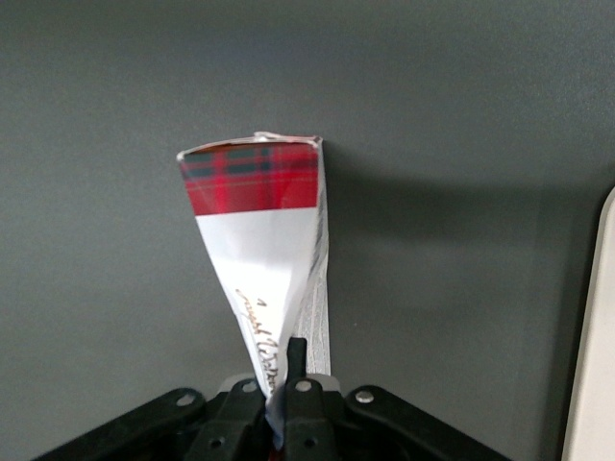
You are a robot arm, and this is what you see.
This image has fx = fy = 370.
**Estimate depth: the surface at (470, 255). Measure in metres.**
Its depth is about 0.216 m.

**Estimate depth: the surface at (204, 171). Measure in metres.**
Its depth is about 0.111 m.

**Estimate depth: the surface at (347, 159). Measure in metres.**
Its depth is about 0.207 m.

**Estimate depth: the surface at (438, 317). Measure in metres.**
Its depth is about 0.224 m.

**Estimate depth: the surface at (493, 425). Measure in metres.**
Its depth is about 0.238 m.

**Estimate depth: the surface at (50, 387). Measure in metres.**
Its depth is about 0.241 m.

